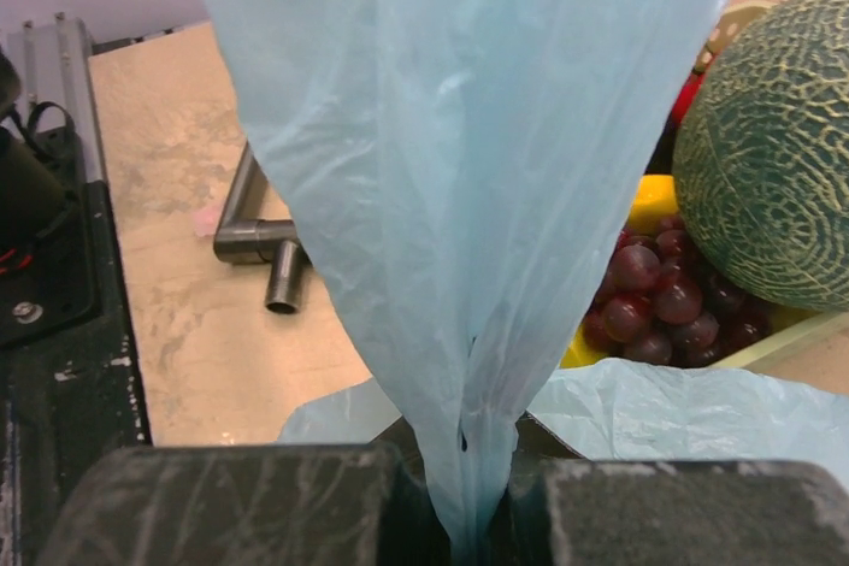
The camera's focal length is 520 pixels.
Reading the picture as a north-up map, is the red fruit @ (628, 313) further north than the netted melon? Return JSON. Answer: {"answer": "no"}
Does the red fruit @ (628, 313) fail to be nearer the camera than the netted melon? Return JSON. Answer: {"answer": "yes"}
Suppose the robot is aiming for the netted melon but is positioned above the red fruit @ (628, 313) by mistake. To fix this, should it move right or left? Return JSON. Answer: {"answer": "right"}
In pixel coordinates where y counts downward from the top row, which of the netted melon or the red fruit @ (628, 313) has the smaller y value? Return JSON. Answer: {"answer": "the netted melon"}
A gripper heading camera-right to come level with the red fruit @ (628, 313) halts here. Which error is this, stopped short or overshot? Return JSON. Answer: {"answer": "stopped short"}
Suppose a camera move to centre the netted melon is too large. Which side of centre will the netted melon end up on, right or left? Return JSON. Answer: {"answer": "left"}
